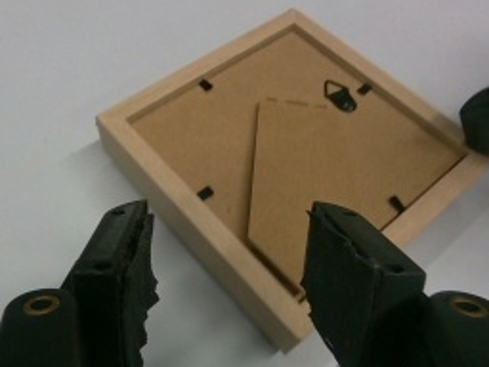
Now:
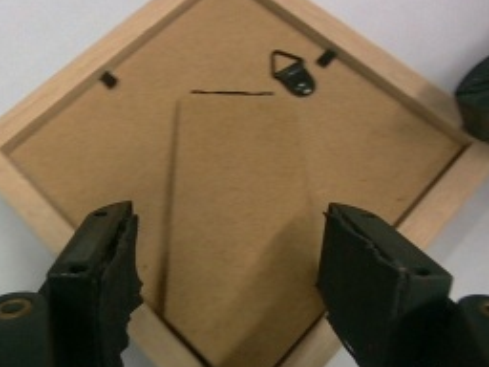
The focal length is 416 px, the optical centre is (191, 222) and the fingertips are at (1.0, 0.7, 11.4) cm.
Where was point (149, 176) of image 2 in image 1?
[234, 152]
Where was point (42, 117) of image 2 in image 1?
[158, 102]
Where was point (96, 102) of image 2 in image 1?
[196, 98]
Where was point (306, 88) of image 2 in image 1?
[349, 107]
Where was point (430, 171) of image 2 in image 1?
[438, 171]
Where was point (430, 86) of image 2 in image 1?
[441, 115]
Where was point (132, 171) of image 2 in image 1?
[222, 147]
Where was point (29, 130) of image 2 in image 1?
[147, 110]
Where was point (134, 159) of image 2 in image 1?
[224, 139]
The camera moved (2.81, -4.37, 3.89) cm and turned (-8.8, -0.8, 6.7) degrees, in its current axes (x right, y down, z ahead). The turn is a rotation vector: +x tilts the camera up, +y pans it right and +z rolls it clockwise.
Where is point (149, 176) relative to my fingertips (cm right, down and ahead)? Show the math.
Match in image 1: (234, 152)
Lens distortion: small
Corrected for the turn = (234, 152) rotated by (8.8, 0.8, -6.7) degrees = (229, 79)
Shift in y = 79 - 176 = -97 px
Pixels from centre = 79 - 222 = -143 px
Depth = (focal length × move down - pixels from centre × move ahead) / shift = (416 × (-4.37) - (-143) × 3.89) / (-97) = (-1817.92 - (-556.27)) / (-97) = -1261.65 / (-97) = 13.0 cm
Right of the camera = (x - centre x) × depth / focal length = (149 - 191) × 13.0 / 416 = -1.3 cm
Down from the camera = (y - centre y) × depth / focal length = (176 - 222) × 13.0 / 416 = -1.4 cm
From the fingertips = (right, down, depth) - fingertips = (-1.3, -1.4, 13.0) - (1.0, 0.7, 11.4) = (-2.3, -2.1, 1.6) cm
Between the fingers? no
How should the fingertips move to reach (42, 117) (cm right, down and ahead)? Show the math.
Match in image 1: (158, 102)
Lens distortion: small
Corrected for the turn = (158, 102) rotated by (8.8, 0.8, -6.7) degrees = (144, 34)
Shift in x = 144 - 42 = 102 px
Pixels from centre = 144 - 191 = -47 px
Depth = (focal length × move right - pixels from centre × move ahead) / shift = (416 × 2.81 - (-47) × 3.89) / 102 = (1168.96 - (-182.83)) / 102 = 1351.79 / 102 = 13.3 cm
Right of the camera = (x - centre x) × depth / focal length = (42 - 191) × 13.3 / 416 = -4.8 cm
Down from the camera = (y - centre y) × depth / focal length = (117 - 222) × 13.3 / 416 = -3.4 cm
From the fingertips = (right, down, depth) - fingertips = (-4.8, -3.4, 13.3) - (1.0, 0.7, 11.4) = (-5.8, -4.1, 1.9) cm
Between the fingers? no
